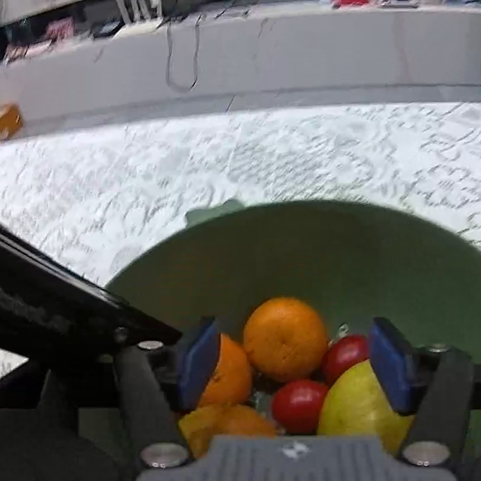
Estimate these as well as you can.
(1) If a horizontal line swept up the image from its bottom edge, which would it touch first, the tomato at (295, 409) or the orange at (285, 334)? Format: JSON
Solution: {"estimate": "the tomato"}
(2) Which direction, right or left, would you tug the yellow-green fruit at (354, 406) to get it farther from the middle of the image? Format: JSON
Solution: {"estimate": "right"}
